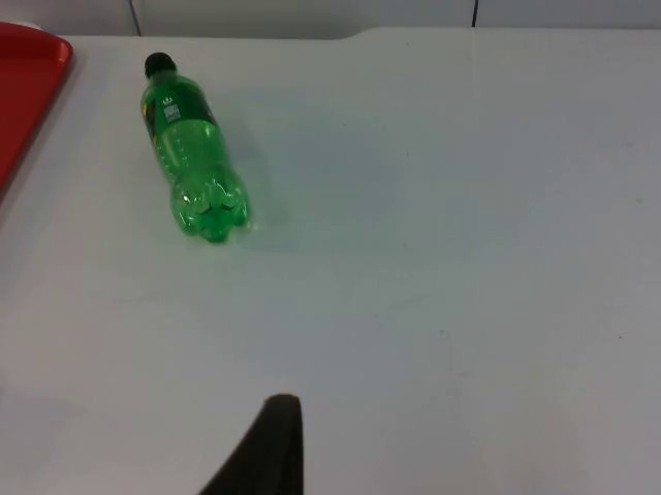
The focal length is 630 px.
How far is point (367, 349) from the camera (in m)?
0.459
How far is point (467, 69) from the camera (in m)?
0.676
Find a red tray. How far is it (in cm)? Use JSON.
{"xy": [35, 57], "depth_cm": 70.5}
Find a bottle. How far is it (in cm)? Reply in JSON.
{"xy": [210, 198], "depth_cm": 50.0}
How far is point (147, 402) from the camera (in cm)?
43.7
